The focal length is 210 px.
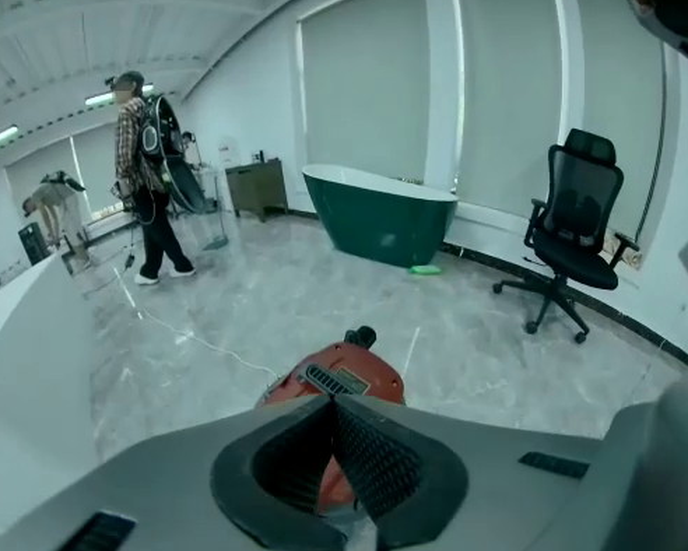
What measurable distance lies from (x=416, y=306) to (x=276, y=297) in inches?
33.31

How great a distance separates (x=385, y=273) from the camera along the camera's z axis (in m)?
1.515

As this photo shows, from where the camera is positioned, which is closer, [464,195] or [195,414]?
[195,414]

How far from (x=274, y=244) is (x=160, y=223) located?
1041mm

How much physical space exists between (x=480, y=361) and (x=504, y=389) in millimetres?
166

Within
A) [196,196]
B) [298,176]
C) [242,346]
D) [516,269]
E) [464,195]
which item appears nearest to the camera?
[242,346]

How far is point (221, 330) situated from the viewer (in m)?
1.002

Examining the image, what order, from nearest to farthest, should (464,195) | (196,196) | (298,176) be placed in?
1. (196,196)
2. (464,195)
3. (298,176)

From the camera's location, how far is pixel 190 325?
1025 mm

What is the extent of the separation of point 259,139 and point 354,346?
334.1 cm

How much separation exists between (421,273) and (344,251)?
26.21 inches

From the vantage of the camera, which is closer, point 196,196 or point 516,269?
point 196,196

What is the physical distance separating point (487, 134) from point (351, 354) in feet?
6.687

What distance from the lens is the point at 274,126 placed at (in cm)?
242.3

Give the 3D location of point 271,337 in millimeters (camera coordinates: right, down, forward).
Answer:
(-355, 306, 977)

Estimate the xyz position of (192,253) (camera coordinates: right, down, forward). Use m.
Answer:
(-1.590, -0.254, 1.925)

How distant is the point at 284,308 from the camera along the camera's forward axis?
1175 mm

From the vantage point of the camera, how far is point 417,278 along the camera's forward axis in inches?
57.02

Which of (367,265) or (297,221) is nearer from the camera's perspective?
(367,265)

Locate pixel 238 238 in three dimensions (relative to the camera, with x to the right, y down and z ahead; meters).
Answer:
(-1.183, -0.433, 2.215)

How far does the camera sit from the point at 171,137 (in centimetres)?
106.1

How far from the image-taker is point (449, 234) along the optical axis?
1738 mm

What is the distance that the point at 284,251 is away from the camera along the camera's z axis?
1.865 m
